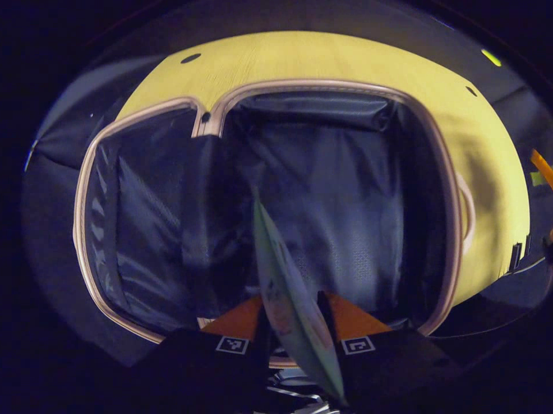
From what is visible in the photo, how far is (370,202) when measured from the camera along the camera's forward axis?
19.4cm

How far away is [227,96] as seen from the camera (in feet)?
0.482

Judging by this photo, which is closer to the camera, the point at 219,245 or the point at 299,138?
the point at 219,245

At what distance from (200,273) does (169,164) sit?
0.127m

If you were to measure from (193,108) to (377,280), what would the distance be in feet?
1.006

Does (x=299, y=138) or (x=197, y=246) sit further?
(x=299, y=138)

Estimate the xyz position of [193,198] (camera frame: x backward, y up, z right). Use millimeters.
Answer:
(-139, 8, -68)

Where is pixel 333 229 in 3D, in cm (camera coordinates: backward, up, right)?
(-19.4, -2.8, 6.2)

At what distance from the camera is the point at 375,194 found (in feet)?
0.635

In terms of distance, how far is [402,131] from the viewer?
0.539 ft

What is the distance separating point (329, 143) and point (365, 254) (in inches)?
6.07

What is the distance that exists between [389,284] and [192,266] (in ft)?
0.730

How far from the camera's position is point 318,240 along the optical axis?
0.635ft

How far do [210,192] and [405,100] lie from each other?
22.7 cm

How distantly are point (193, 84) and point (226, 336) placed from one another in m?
0.394

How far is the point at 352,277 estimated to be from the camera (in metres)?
0.187

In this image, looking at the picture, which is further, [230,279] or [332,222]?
[332,222]

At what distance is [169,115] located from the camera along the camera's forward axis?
166 mm

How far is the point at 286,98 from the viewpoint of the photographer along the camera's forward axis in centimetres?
15.6

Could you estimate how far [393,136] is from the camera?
181 millimetres

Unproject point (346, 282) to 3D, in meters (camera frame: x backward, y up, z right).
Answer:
(-0.186, -0.099, 0.079)
